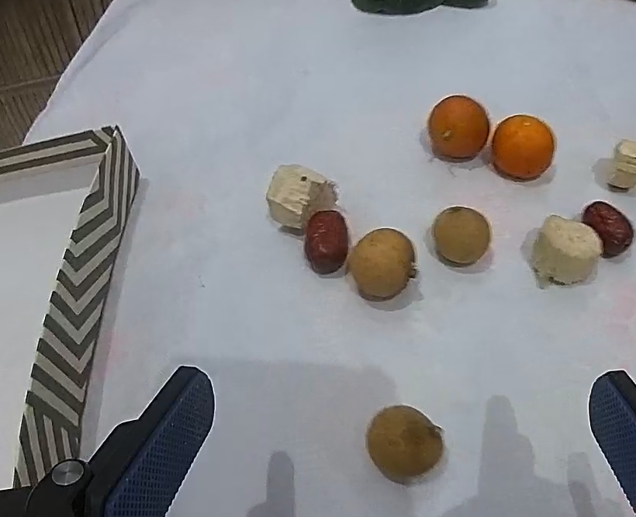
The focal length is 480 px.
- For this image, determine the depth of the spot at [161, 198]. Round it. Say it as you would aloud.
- Ten inches
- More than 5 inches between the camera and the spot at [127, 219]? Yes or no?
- Yes
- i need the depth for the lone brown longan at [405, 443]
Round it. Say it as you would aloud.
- Six inches
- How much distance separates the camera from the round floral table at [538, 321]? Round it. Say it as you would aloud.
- Not in frame
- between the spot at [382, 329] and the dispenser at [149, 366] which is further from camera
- Not in the image
